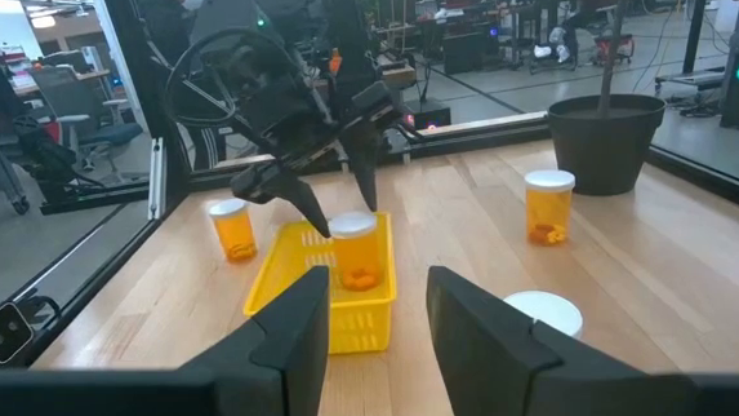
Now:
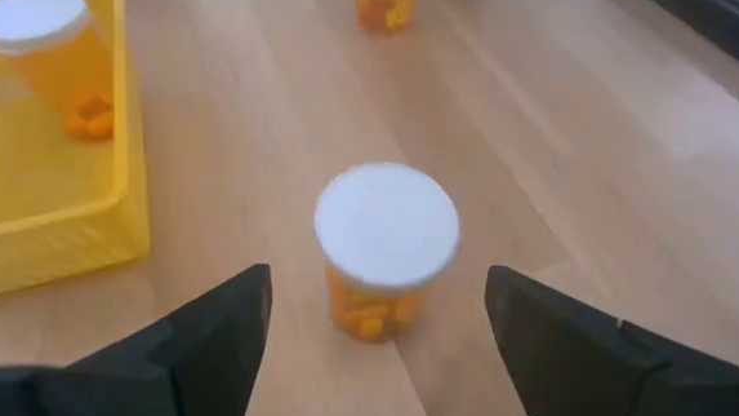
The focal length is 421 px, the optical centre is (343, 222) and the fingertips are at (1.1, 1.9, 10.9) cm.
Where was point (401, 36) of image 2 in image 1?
[559, 248]
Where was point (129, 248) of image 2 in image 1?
[380, 341]
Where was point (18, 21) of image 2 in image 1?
[347, 223]
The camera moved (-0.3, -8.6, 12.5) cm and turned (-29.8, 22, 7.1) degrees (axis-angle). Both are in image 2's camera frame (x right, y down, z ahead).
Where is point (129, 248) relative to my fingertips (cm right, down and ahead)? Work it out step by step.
Same point in image 1: (380, 341)
Lens distortion: small
With the camera's turn undone = (380, 341) rotated by (29.8, -22, -7.1) degrees = (212, 120)
Disparity in y = 120 - 248 = -128 px
Pixels from centre = 120 - 222 = -102 px
Depth = (focal length · move down - pixels from centre · move ahead) / disparity = (421 · (-8.6) - (-102) · 12.5) / (-128) = (-3620.6 - (-1275)) / (-128) = -2345.6 / (-128) = 18.3 cm
Right of the camera = (x - centre x) · depth / focal length = (129 - 343) · 18.3 / 421 = -9.3 cm
Down from the camera = (y - centre y) · depth / focal length = (248 - 222) · 18.3 / 421 = 1.1 cm
From the fingertips = (right, down, depth) - fingertips = (-9.3, 1.1, 18.3) - (1.1, 1.9, 10.9) = (-10.4, -0.8, 7.4) cm
Between the fingers? no
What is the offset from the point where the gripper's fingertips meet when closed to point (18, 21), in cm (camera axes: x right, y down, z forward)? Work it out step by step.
Same point in image 1: (347, 223)
Lens distortion: small
With the camera's turn undone = (347, 223) rotated by (29.8, -22, -7.1) degrees = (144, -19)
Disparity in x = 144 - 18 = 126 px
Pixels from centre = 144 - 343 = -199 px
Depth = (focal length · move right - pixels from centre · move ahead) / disparity = (421 · (-0.3) - (-199) · 12.5) / 126 = (-126.3 - (-2487.5)) / 126 = 2361.2 / 126 = 18.7 cm
Right of the camera ≈ -14.6 cm
Down from the camera ≈ -9.0 cm
From the fingertips = (right, down, depth) - fingertips = (-14.6, -9.0, 18.7) - (1.1, 1.9, 10.9) = (-15.7, -10.9, 7.8) cm
Between the fingers? no
